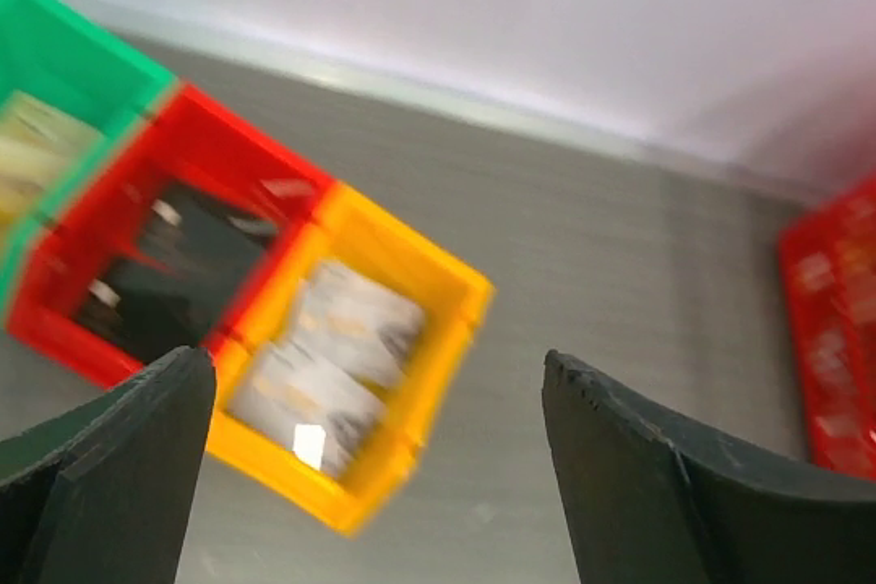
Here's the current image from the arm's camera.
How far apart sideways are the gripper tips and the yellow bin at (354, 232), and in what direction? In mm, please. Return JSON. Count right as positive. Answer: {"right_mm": -19}
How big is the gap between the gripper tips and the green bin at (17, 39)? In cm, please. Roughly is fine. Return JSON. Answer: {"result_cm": 39}
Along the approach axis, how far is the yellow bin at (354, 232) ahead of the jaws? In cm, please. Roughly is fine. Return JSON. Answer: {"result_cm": 22}
